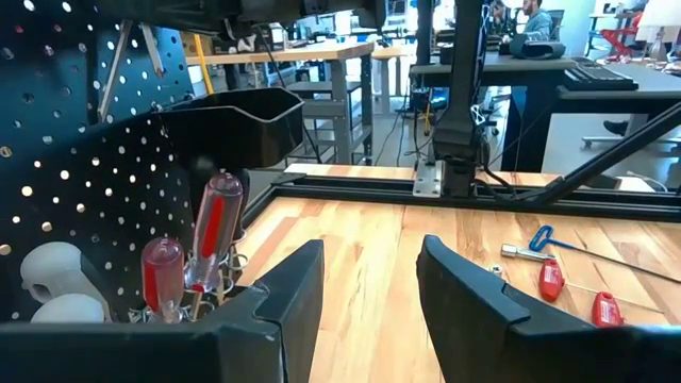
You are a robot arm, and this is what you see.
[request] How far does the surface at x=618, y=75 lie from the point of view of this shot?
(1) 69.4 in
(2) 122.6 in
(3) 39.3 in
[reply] 3
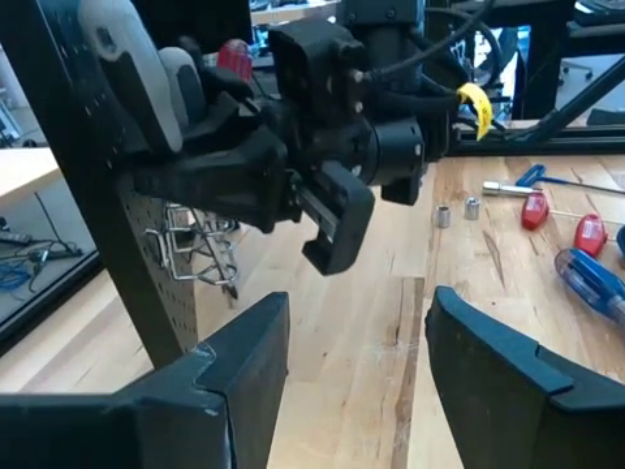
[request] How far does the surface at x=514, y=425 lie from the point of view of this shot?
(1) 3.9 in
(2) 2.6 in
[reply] 2
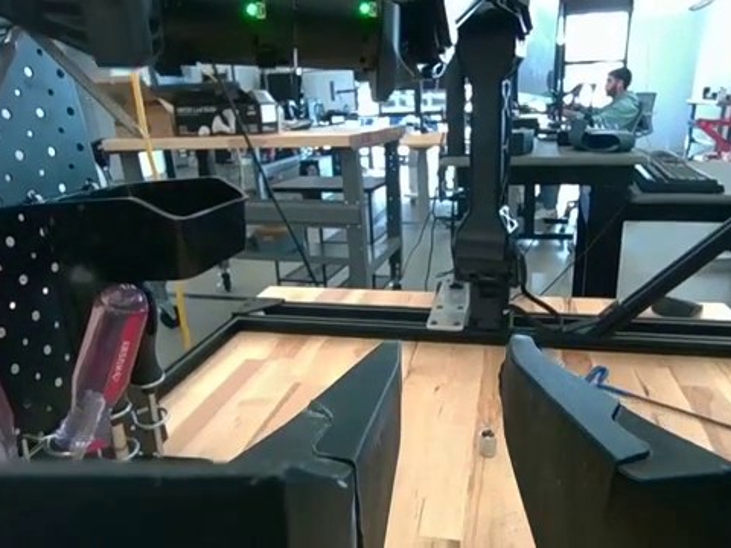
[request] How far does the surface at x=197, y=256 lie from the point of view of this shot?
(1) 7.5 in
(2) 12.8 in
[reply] 2
